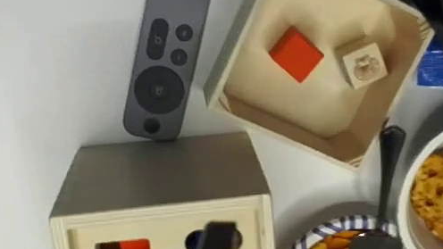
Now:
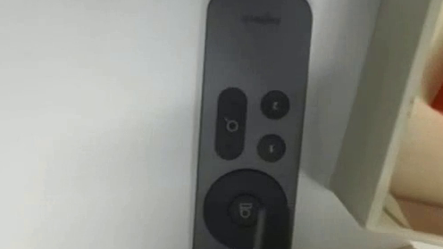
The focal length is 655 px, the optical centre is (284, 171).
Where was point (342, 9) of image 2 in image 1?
out of view
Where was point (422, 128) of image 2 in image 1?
[261, 63]
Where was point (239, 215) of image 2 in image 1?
[155, 92]
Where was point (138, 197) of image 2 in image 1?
[90, 70]
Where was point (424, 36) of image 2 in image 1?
[254, 12]
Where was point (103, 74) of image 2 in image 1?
out of view
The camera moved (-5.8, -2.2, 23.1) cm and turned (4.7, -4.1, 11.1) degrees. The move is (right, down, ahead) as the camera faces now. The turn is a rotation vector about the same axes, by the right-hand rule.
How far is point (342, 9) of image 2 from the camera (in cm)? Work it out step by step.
Same point in image 1: out of view, so can't triangulate
Depth ≈ 29.7 cm
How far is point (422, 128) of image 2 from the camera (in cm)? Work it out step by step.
Same point in image 1: (261, 63)
Lens distortion: small
Corrected for the turn = (261, 63) rotated by (-4.7, 4.1, -11.1) degrees = (293, 119)
Shift in x = 293 − 422 = -129 px
Pixels from centre = 293 − 284 = 9 px
Depth = (focal length × move right − pixels from centre × move ahead) / shift = (655 × (-5.8) − 9 × 23.1) / (-129) = (-3799 − 207.9) / (-129) = -4006.9 / (-129) = 31.1 cm
